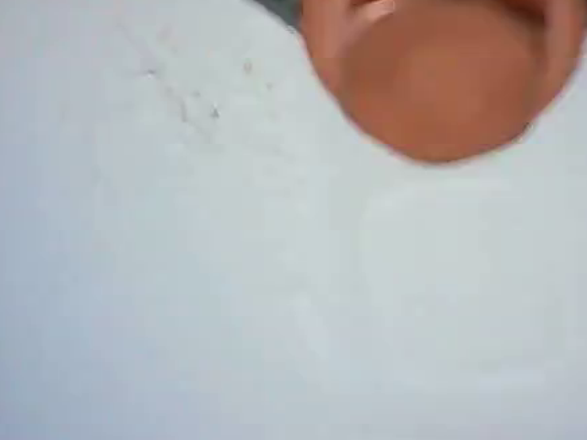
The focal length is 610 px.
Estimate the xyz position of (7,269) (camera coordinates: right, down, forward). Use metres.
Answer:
(-0.124, 0.021, 0.264)

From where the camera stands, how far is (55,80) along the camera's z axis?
27.6 cm

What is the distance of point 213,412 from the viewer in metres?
0.275

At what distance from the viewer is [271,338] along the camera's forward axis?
291mm

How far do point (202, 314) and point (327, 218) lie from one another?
7.3 centimetres

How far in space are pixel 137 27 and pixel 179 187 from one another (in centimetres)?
7.5

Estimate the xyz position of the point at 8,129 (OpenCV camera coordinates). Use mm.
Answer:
(-131, -41, 277)

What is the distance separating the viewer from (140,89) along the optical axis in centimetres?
27.4

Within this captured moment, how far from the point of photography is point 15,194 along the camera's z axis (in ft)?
0.899

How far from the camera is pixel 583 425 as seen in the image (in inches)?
10.84

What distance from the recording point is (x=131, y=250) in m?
0.282

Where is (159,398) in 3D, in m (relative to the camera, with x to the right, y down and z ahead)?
(-0.058, 0.078, 0.269)

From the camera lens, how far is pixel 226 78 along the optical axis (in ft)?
0.868

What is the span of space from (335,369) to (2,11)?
0.223m

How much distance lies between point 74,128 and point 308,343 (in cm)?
15.0

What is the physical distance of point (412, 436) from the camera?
0.294 m

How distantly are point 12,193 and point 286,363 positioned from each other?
0.486 feet

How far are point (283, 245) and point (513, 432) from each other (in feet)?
0.442
